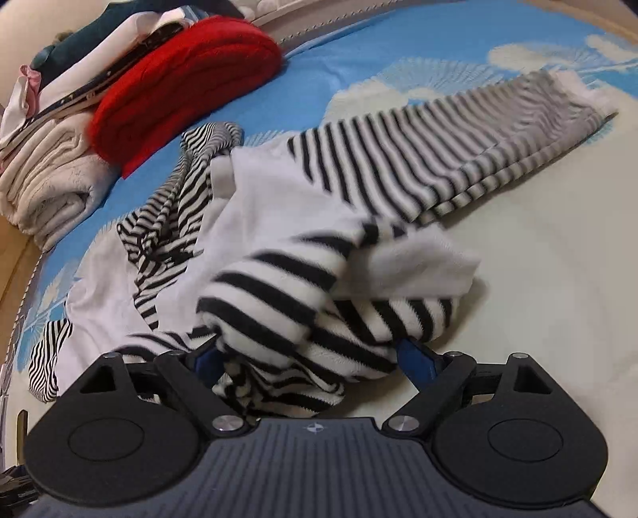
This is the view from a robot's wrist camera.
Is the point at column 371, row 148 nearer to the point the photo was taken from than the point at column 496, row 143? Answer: Nope
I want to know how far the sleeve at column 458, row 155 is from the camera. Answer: About 0.226 metres
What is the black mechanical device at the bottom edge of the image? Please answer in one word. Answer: Gripper
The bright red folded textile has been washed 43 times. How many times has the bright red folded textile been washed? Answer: The bright red folded textile has been washed 43 times.
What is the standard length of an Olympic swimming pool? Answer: An Olympic swimming pool is 50 metres long.
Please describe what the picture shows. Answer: A black gripper is positioned before a crumpled black-and-white striped garment on a blue and cream patterned surface, with a stack of folded textiles at the upper left.
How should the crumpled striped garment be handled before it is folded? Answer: Spread it flat and smooth it.
